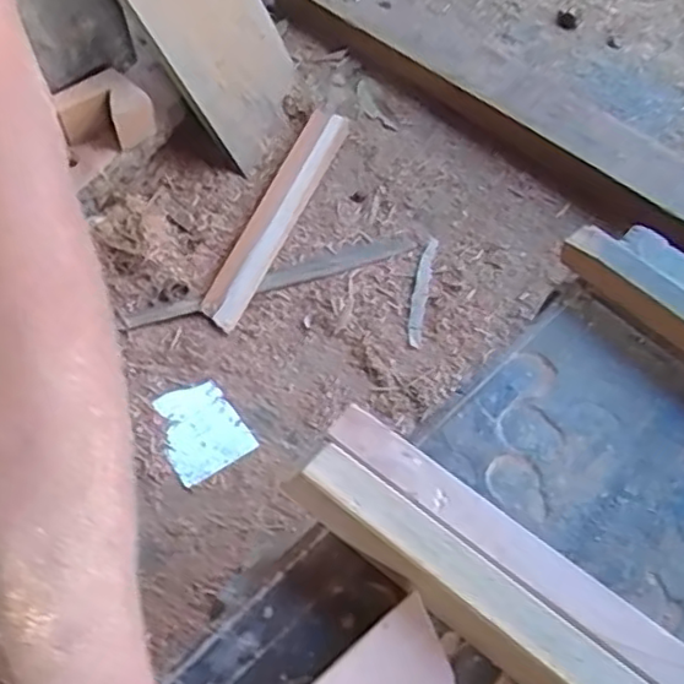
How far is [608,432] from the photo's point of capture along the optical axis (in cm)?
48.8

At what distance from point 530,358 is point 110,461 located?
328 mm

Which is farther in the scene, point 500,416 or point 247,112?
point 247,112

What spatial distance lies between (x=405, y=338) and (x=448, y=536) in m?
0.72

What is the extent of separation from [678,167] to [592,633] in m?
1.00

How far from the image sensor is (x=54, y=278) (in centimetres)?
24.8

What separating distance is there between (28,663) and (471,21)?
151.3 cm

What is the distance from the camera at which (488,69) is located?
58.09 inches

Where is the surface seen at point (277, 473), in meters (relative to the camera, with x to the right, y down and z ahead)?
(-0.086, 0.176, 0.976)

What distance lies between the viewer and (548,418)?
49.1cm

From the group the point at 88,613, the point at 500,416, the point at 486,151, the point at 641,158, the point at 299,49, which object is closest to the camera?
the point at 88,613

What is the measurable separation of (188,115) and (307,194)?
0.23 m

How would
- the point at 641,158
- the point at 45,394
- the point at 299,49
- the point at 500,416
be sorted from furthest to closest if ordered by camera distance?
1. the point at 299,49
2. the point at 641,158
3. the point at 500,416
4. the point at 45,394

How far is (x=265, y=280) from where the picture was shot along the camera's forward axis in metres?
1.16

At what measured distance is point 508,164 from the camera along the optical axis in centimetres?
132.8

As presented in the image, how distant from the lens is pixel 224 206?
1.26 meters

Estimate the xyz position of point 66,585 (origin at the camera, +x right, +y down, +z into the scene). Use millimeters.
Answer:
(-104, 92, 277)

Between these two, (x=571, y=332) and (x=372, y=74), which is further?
(x=372, y=74)

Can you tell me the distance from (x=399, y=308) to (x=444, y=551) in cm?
76.6

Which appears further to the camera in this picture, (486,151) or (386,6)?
(386,6)

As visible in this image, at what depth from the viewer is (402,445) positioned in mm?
417

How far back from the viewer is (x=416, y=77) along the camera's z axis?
1.43 meters

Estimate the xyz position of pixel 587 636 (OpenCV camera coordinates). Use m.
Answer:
(0.123, 0.147, 0.364)
